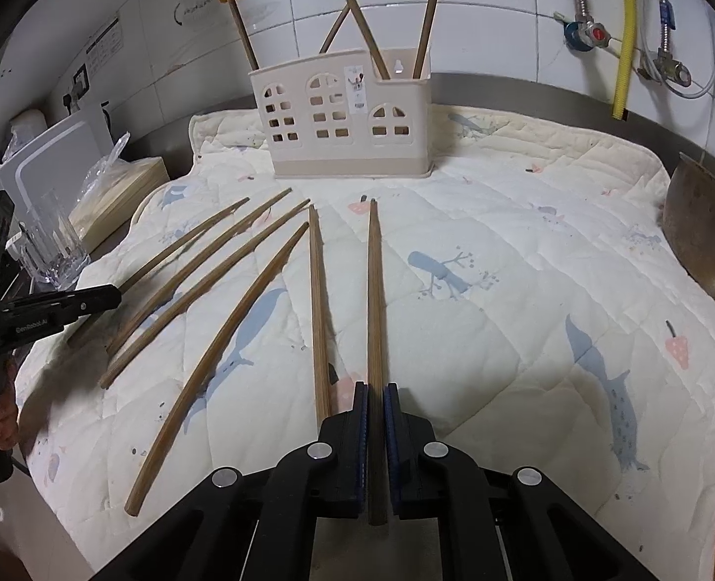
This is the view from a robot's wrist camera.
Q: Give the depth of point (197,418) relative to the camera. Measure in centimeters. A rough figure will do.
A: I'd say 13 centimetres.
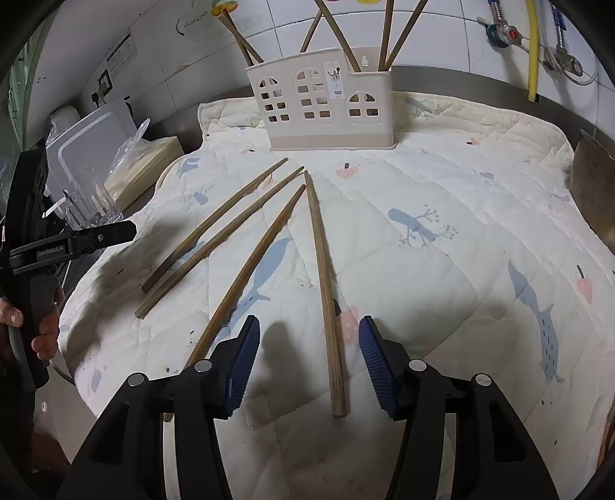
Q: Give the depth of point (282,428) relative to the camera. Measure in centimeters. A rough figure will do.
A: I'd say 10 centimetres.
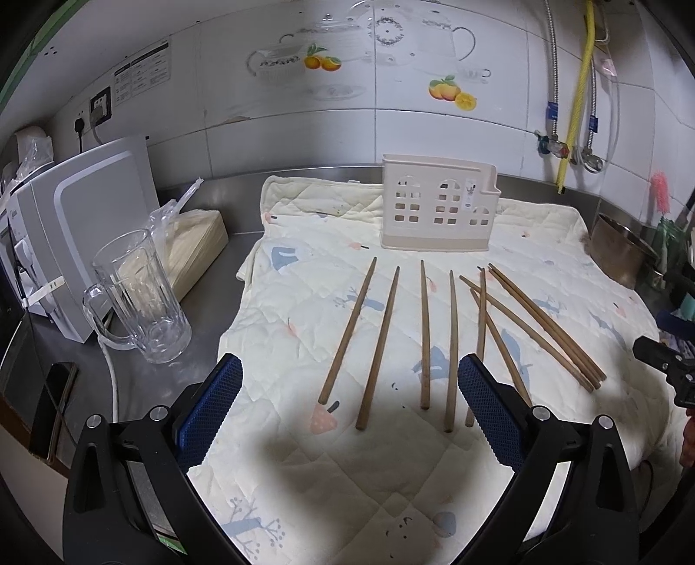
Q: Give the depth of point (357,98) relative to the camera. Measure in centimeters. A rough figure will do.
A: I'd say 40 centimetres.
